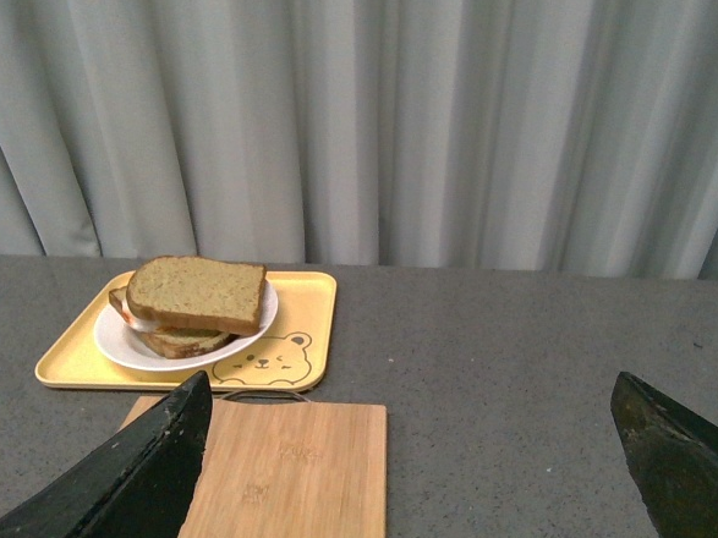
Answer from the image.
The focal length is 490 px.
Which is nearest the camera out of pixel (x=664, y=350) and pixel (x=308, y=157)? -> pixel (x=664, y=350)
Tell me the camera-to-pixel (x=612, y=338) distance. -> approx. 0.574 metres
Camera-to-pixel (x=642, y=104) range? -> approx. 0.602 metres
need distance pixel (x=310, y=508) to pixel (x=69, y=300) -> approx. 0.479 metres
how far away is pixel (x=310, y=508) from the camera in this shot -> approx. 0.356 metres
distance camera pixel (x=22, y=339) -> approx. 0.580 metres
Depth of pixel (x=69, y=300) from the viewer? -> approx. 0.651 metres
